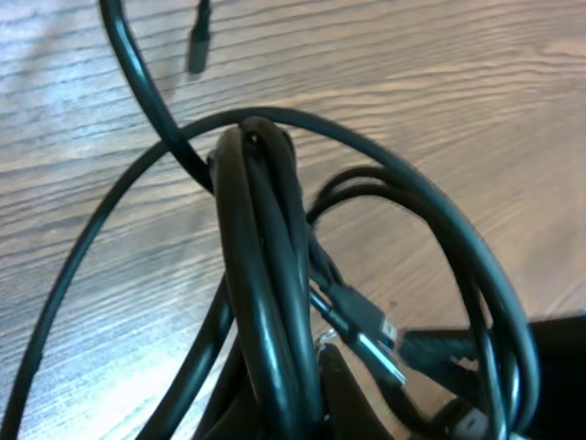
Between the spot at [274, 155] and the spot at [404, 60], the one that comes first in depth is the spot at [274, 155].
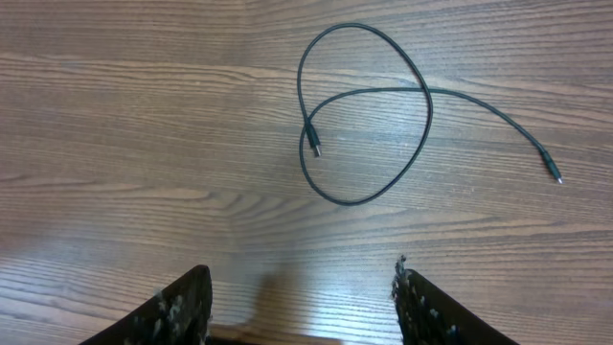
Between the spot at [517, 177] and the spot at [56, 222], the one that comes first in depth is the spot at [517, 177].
